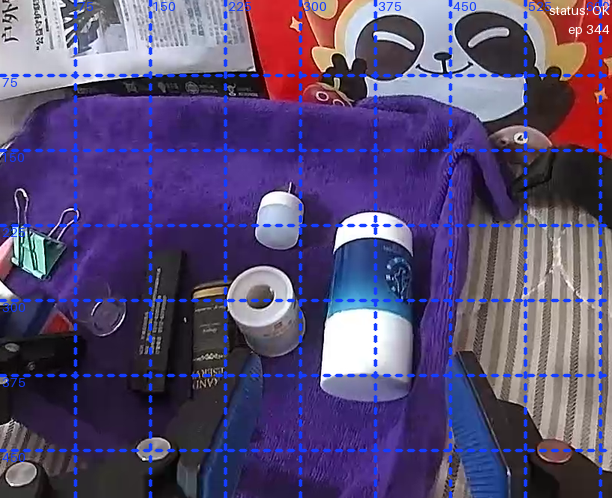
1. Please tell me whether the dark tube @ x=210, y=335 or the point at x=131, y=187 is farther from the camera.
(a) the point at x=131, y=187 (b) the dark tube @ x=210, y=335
(a) the point at x=131, y=187
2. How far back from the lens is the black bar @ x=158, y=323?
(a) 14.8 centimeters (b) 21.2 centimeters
(b) 21.2 centimeters
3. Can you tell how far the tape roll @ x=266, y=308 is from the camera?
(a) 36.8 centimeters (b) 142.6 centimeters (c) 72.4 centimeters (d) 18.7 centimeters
(d) 18.7 centimeters
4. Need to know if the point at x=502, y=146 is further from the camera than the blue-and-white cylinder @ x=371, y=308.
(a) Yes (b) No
(a) Yes
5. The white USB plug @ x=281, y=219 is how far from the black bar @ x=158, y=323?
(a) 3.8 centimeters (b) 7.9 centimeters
(b) 7.9 centimeters
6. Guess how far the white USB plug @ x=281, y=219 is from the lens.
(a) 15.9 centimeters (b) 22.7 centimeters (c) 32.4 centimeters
(b) 22.7 centimeters
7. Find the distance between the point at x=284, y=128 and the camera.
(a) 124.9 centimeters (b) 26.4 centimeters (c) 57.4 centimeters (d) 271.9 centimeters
(b) 26.4 centimeters
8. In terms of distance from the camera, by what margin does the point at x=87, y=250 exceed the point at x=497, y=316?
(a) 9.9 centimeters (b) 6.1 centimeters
(b) 6.1 centimeters
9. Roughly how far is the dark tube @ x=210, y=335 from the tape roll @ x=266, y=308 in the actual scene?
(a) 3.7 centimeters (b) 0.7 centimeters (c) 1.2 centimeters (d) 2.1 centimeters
(a) 3.7 centimeters
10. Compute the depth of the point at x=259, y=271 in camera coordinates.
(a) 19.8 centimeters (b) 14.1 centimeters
(a) 19.8 centimeters
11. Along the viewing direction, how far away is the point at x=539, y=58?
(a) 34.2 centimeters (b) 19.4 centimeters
(b) 19.4 centimeters
